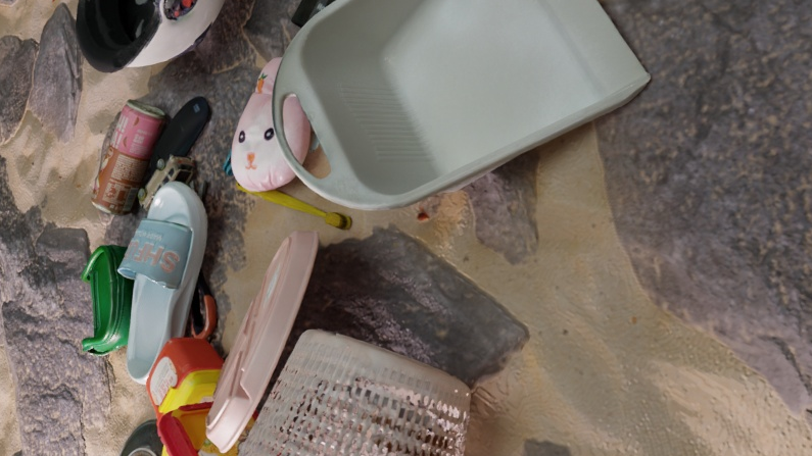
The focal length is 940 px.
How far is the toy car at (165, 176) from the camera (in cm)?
117.3
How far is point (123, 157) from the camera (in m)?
1.209
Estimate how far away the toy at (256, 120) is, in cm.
102.7
